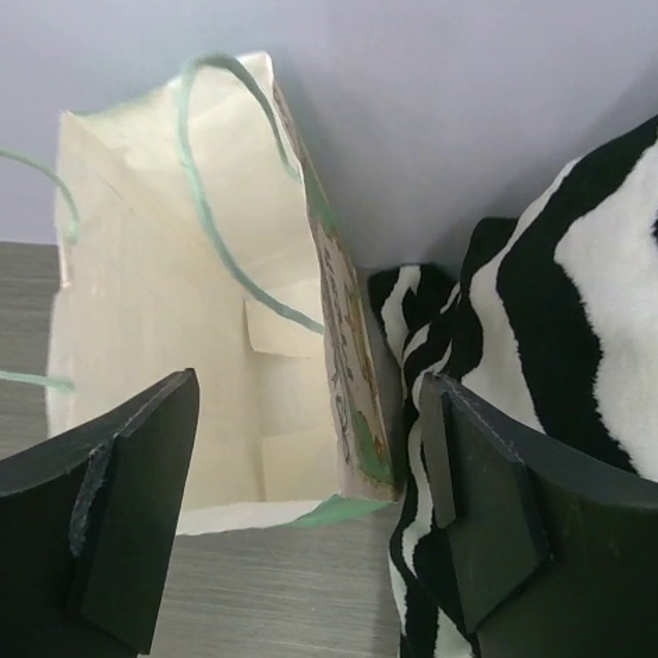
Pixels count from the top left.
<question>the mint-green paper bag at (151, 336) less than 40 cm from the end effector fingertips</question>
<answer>yes</answer>
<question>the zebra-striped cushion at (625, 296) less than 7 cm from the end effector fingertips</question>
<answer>no</answer>
